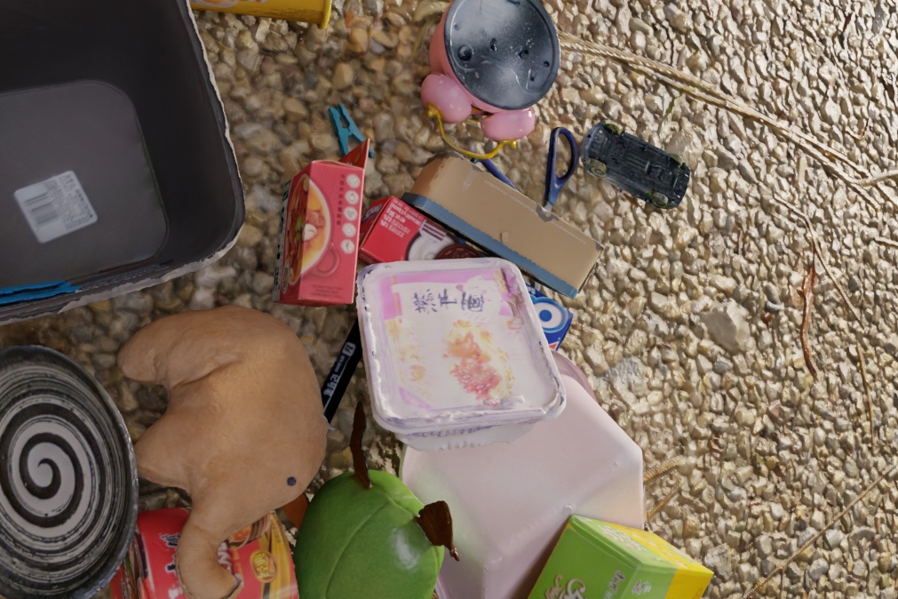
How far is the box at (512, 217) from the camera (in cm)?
71.6
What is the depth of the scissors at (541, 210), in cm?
78.7
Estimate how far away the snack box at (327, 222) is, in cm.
64.5
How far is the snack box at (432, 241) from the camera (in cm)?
72.5
